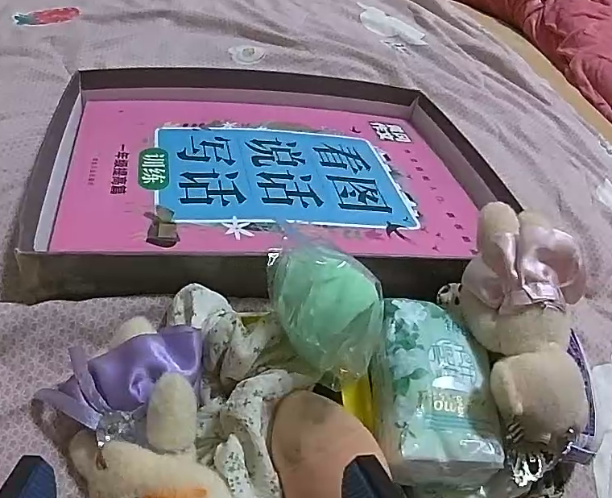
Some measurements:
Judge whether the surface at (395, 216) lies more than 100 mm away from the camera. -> Yes.
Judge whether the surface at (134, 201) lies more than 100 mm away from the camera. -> Yes.
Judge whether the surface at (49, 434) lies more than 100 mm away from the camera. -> Yes.
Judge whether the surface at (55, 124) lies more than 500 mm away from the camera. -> No.
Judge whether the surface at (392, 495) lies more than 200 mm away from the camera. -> No.
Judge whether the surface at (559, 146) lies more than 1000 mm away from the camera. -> No.
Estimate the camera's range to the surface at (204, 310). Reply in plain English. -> The camera is 202 mm from the surface at (204, 310).
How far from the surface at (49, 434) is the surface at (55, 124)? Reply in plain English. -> That's roughly 209 mm.
